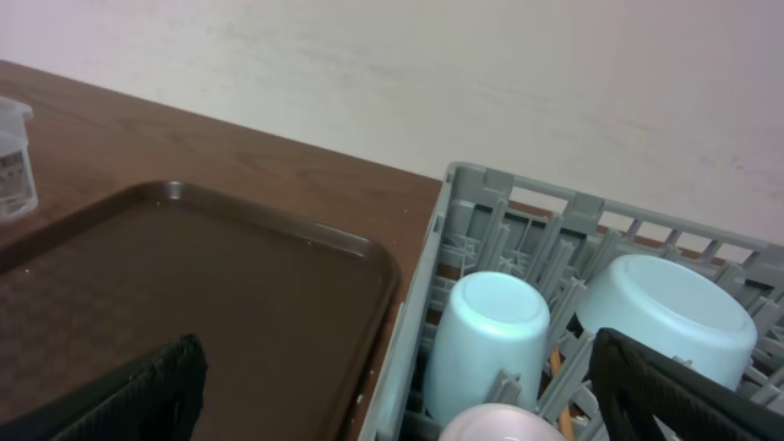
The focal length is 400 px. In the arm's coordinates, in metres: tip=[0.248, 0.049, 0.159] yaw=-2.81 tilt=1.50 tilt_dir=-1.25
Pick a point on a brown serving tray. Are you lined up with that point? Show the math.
Brown serving tray: pixel (178, 261)
Going straight down, the gripper lands: below the image
Gap right in the image ≈ -0.166 m
Gap up in the image ≈ 0.224 m
Image right, in the arm's axes = (cos(yaw), sin(yaw)) = (cos(-2.81), sin(-2.81)) = (-0.946, -0.326)
Image up, in the arm's axes = (-sin(yaw), cos(yaw)) = (0.326, -0.946)
Move = gap right × image right + gap up × image up = -0.166 × (-0.946, -0.326) + 0.224 × (0.326, -0.946) = (0.230, -0.158) m
New position = tip + move = (0.248, 0.049) + (0.230, -0.158) = (0.478, -0.109) m
Distance to move = √(0.230² + (-0.158)²) = 0.279 m
Lined up (within 0.02 m)? 0.279 ≥ 0.02, so no
